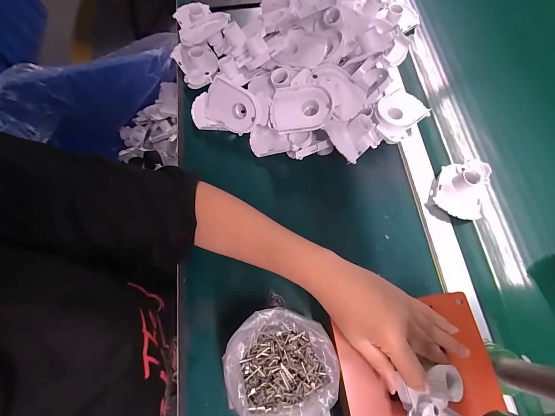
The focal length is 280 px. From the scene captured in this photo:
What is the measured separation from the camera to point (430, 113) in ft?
1.436

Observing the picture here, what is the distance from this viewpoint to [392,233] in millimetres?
400

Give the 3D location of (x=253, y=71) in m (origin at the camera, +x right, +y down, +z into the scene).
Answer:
(-0.037, -0.216, 0.446)

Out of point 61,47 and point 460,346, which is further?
point 61,47

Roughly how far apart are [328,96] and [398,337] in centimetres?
29.8

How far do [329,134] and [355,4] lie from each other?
0.283 metres

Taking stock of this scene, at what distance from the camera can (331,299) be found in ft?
0.903

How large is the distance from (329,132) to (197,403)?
0.375m

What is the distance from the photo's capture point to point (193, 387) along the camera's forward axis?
33.3cm

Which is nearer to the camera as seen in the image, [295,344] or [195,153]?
[295,344]

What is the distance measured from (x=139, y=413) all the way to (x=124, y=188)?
0.636ft

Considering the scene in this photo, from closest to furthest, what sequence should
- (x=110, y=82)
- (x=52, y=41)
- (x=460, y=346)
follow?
(x=460, y=346) < (x=110, y=82) < (x=52, y=41)

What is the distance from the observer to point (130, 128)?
81.8 cm

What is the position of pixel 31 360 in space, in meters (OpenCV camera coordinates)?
(-0.164, 0.102, 0.188)

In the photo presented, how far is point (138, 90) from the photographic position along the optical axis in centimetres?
72.1

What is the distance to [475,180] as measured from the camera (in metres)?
0.398

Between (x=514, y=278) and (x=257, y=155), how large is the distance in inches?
16.08

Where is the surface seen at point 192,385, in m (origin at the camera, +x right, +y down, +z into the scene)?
(-0.101, 0.211, 0.333)

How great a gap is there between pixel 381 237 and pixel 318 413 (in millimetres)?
231

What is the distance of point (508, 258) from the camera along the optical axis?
40.5cm

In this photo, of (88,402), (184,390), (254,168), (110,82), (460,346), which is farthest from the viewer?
(110,82)

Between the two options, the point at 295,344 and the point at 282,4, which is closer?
the point at 295,344

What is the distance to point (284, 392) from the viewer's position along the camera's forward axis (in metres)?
0.273
